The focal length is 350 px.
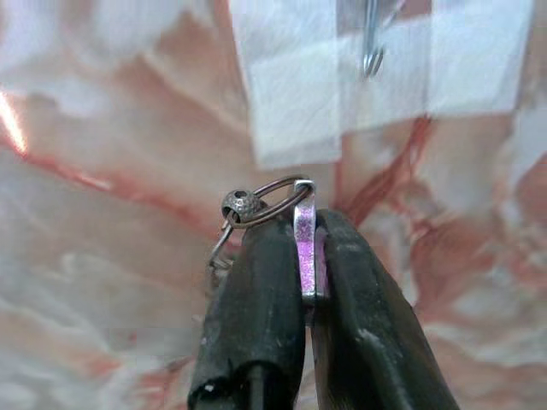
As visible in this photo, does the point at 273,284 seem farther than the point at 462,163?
No

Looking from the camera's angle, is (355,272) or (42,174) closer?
(355,272)

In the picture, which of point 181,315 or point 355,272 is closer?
point 355,272

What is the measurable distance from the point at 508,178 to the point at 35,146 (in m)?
0.186

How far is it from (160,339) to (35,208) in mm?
93

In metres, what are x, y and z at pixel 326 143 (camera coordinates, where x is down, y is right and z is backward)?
(-0.022, 0.020, -0.128)

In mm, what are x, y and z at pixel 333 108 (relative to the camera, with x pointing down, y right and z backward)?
(-33, 22, -121)

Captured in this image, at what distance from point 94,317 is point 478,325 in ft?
0.697

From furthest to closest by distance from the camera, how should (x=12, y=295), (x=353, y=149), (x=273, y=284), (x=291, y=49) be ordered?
1. (x=12, y=295)
2. (x=353, y=149)
3. (x=291, y=49)
4. (x=273, y=284)

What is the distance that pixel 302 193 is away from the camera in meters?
0.104

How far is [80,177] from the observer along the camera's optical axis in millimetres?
130

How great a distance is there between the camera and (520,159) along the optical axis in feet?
0.453

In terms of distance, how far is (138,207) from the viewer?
0.139 m

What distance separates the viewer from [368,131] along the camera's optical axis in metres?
0.127

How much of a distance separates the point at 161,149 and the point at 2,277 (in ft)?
0.329

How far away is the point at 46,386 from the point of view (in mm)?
201

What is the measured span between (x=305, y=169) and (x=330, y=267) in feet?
0.226

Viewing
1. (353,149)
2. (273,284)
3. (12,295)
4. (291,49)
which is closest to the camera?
(273,284)

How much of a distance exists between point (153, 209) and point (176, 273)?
36 mm

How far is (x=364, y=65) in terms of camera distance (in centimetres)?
11.3

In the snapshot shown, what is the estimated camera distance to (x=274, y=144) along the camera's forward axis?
0.417ft

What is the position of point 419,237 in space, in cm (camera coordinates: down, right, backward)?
(1.7, 6.8, -15.8)

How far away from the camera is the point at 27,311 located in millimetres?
166
